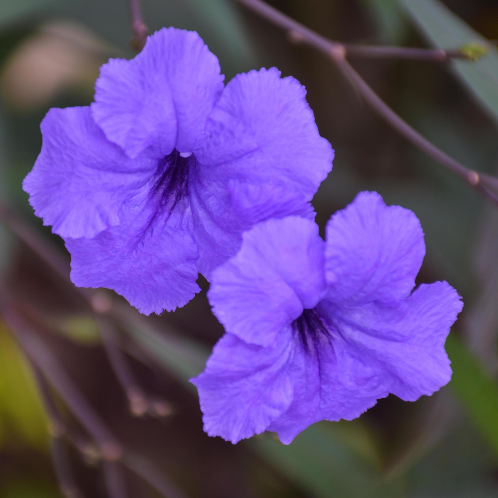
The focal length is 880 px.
### From the camera's point of view, which is nearer: the twig at 409,54 or the thin brown branch at 123,369?
the twig

### From where this photo was taken, how far away is the point at 207,260?
about 134mm

### Give me the range from the camera to the purple flower petal at 255,162.
about 126mm

### What's the depth of the point at 247,115 in this frame?
about 125mm

### Which lies at a shorter distance from the camera: the point at 316,90 or the point at 350,257?
the point at 350,257

### How far are the thin brown branch at 123,369 and the twig at 409,54 from each other?
about 87mm

